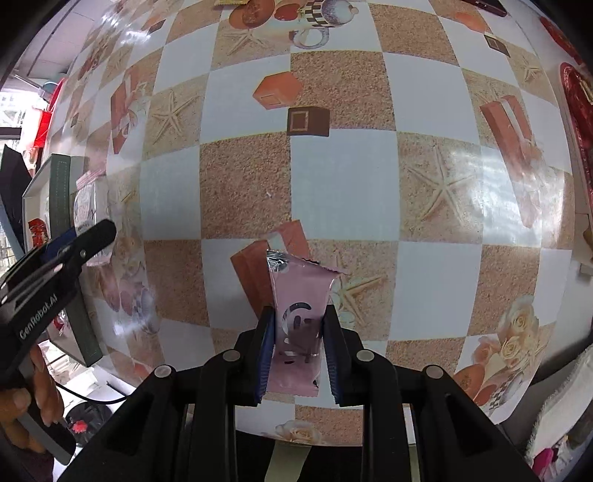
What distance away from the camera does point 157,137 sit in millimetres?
142

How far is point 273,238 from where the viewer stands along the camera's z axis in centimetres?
13.9

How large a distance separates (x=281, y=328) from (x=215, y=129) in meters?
0.13

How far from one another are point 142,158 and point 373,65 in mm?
190

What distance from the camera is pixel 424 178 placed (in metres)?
0.12

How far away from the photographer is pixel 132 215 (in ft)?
0.52

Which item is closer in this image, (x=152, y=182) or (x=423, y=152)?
(x=423, y=152)

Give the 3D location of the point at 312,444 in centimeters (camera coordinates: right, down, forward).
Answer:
(1.4, 18.9, 16.6)

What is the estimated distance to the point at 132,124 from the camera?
144 mm

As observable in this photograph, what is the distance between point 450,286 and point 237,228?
0.14 m

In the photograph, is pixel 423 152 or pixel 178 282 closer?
pixel 423 152

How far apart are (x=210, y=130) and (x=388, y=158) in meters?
0.12

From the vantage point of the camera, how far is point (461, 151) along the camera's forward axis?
0.355 ft

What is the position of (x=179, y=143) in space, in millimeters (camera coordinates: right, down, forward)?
(-88, -81, 139)

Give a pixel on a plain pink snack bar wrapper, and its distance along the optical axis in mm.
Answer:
(298, 296), 118 mm

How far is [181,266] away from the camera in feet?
0.51

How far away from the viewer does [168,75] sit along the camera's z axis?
0.428 feet
